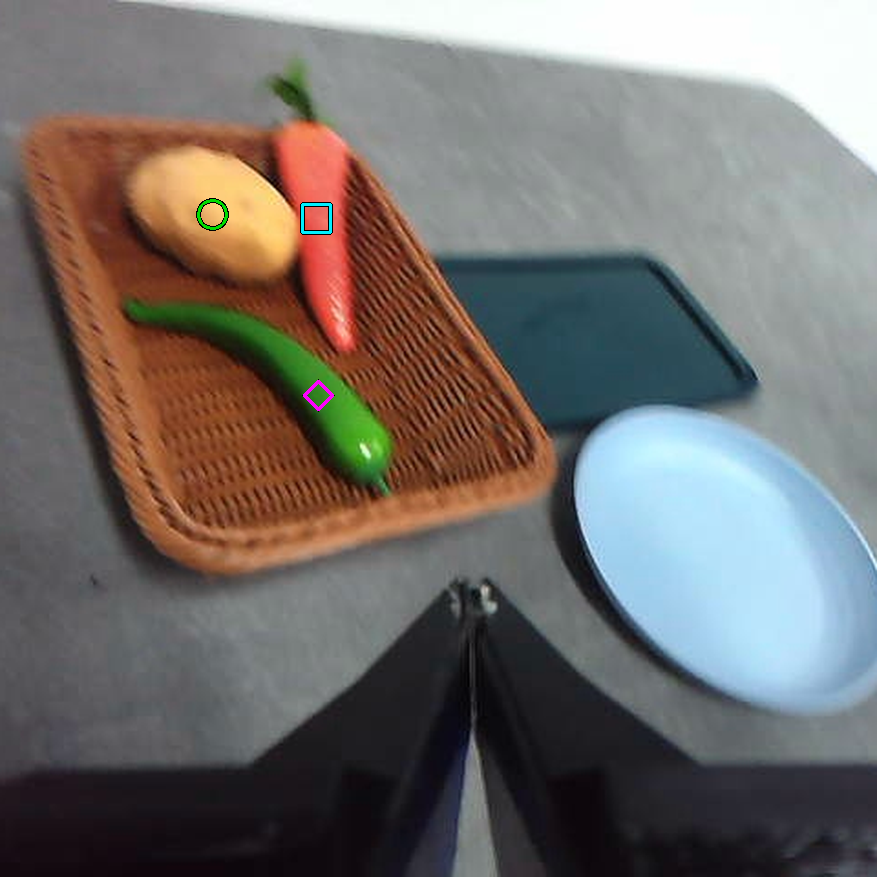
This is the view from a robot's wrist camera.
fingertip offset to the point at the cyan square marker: 88 mm left, then 25 mm up, then 369 mm forward
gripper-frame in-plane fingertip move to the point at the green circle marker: 134 mm left, then 30 mm up
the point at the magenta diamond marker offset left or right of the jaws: 75 mm left
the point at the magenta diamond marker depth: 405 mm
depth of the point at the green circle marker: 430 mm
